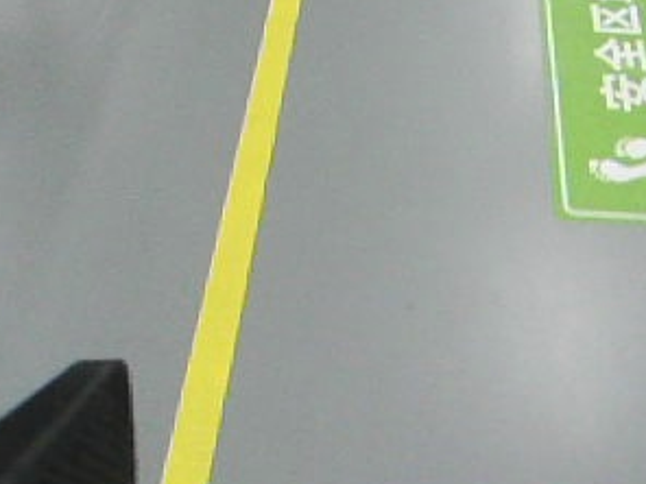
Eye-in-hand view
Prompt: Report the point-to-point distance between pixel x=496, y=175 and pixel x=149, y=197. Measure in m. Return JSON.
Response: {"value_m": 0.5}

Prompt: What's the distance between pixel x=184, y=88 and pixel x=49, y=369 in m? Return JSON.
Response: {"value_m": 0.6}

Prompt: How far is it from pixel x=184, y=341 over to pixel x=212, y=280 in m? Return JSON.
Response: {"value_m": 0.1}

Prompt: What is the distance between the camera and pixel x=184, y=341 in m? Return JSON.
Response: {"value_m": 1.4}

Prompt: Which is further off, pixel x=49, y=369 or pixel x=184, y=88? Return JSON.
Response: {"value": "pixel x=184, y=88"}

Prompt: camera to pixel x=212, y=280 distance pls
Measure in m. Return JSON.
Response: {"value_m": 1.5}

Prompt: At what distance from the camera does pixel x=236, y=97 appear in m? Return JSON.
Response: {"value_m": 1.8}

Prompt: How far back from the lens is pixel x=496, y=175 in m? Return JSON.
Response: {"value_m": 1.6}

